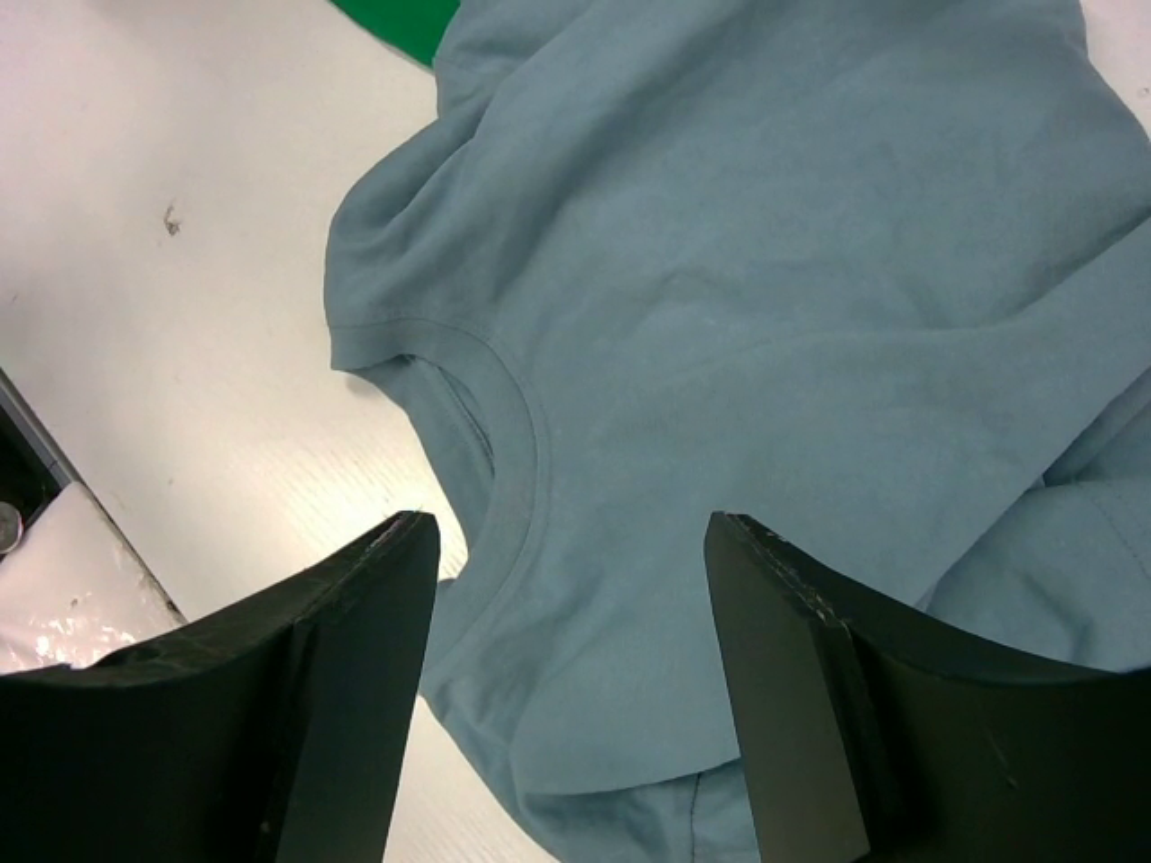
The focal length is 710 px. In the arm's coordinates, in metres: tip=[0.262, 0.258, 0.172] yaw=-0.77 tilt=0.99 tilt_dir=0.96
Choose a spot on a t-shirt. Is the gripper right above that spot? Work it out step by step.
T-shirt: pixel (797, 265)
Spot straight below the gripper: (658, 520)
Error right in the image ~ 0.057 m
Error up in the image ~ 0.098 m
Image right, in the arm's axes = (cos(yaw), sin(yaw)) = (cos(-0.77), sin(-0.77)) = (0.718, -0.696)
Image up, in the arm's axes = (-sin(yaw), cos(yaw)) = (0.696, 0.718)
Move = error right * image right + error up * image up = 0.057 * (0.718, -0.696) + 0.098 * (0.696, 0.718) = (0.109, 0.031) m
Target = tip + move = (0.262, 0.258) + (0.109, 0.031) = (0.371, 0.289) m
Length of the move = sqrt(0.109**2 + 0.031**2) = 0.113 m
Lined up (within 0.02 m)? 0.113 >= 0.02, so no
